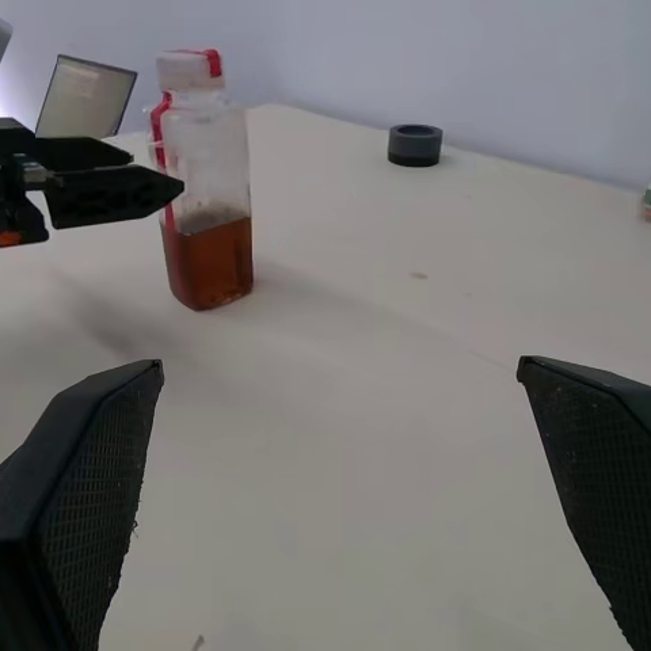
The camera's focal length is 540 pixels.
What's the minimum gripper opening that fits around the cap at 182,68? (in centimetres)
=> 2.1 centimetres
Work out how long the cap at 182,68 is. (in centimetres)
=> 3.7 centimetres
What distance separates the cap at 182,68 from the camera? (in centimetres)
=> 30.5 centimetres
